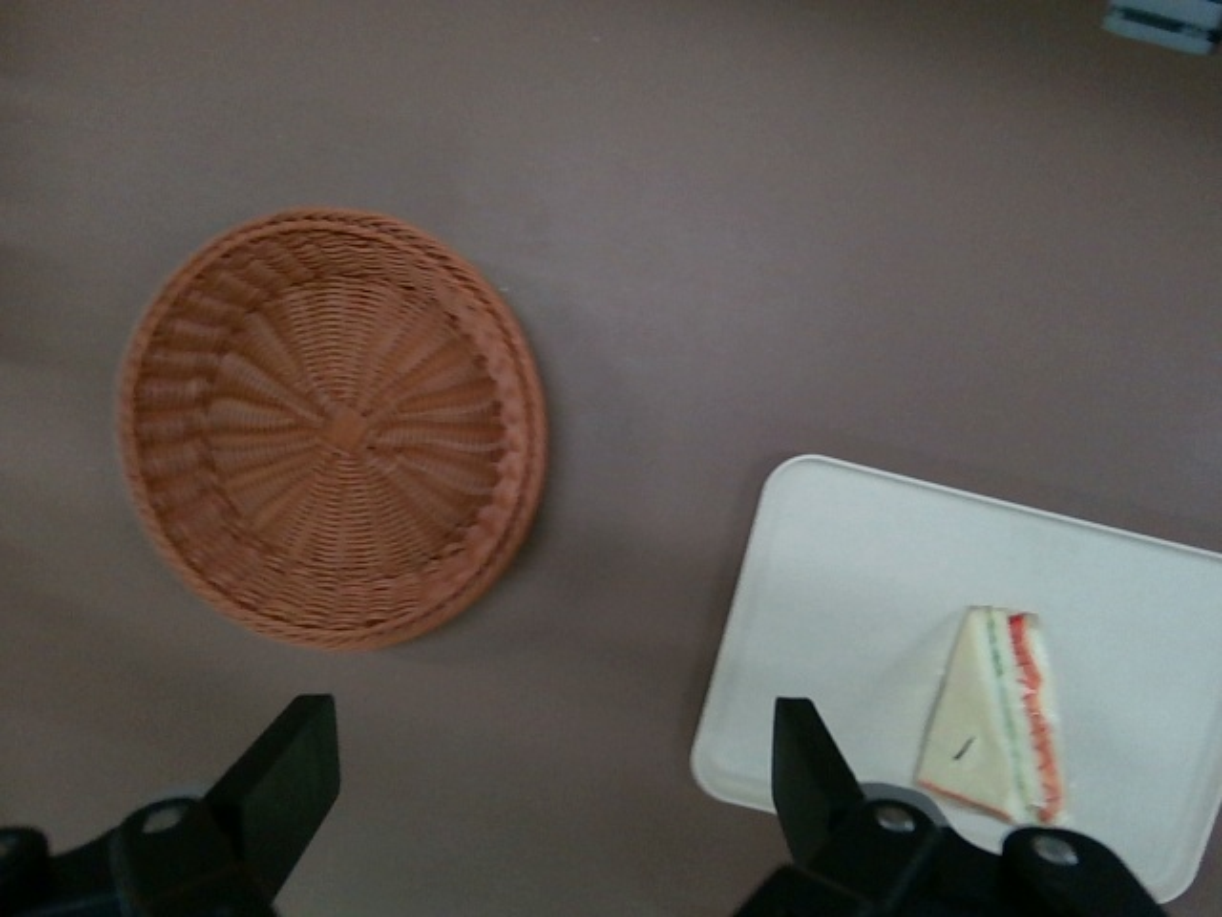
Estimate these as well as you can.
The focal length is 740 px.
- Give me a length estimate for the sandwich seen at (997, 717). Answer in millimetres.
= 152
